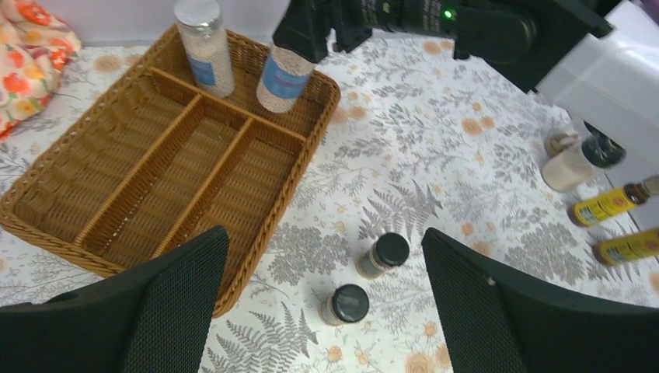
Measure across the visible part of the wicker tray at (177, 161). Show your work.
True size ≈ 29.6 cm
Edge pixels: (86, 113), (283, 212)
Size in the image = √((283 − 86)² + (212 − 113)²) = 220 px
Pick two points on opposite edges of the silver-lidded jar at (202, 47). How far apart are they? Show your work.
True size ≈ 5.9 cm
Edge pixels: (185, 52), (227, 41)
Size in the image = √((227 − 185)² + (52 − 41)²) = 43 px
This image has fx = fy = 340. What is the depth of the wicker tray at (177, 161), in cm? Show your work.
Depth = focal length × true size / size in the image = 340 × 29.6 / 220 = 45.7 cm
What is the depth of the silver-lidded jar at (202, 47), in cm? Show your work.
Depth = focal length × true size / size in the image = 340 × 5.9 / 43 = 46.7 cm
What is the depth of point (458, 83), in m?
0.675
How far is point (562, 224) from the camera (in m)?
0.577
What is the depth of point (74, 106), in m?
0.503
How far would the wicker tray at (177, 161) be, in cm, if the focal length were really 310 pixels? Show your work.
Depth = focal length × true size / size in the image = 310 × 29.6 / 220 = 41.7 cm
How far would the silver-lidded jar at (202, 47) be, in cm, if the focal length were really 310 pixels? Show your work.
Depth = focal length × true size / size in the image = 310 × 5.9 / 43 = 42.5 cm
